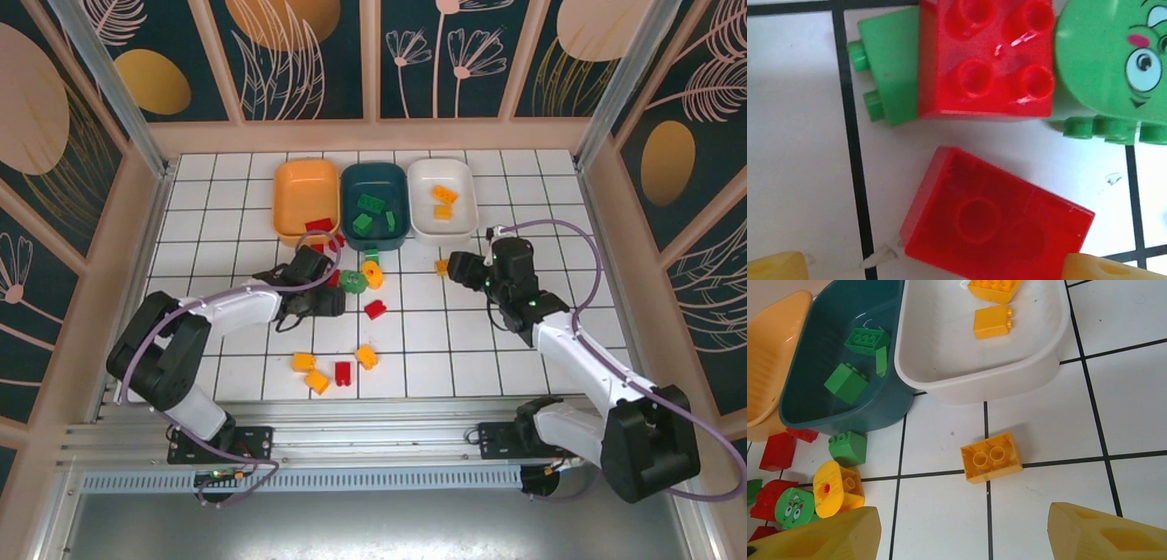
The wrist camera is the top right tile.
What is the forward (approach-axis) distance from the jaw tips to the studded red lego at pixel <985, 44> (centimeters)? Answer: The studded red lego at pixel <985, 44>: 1.4 centimeters.
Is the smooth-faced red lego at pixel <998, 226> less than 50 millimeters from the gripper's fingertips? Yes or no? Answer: Yes.
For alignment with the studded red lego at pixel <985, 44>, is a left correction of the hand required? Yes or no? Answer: No.
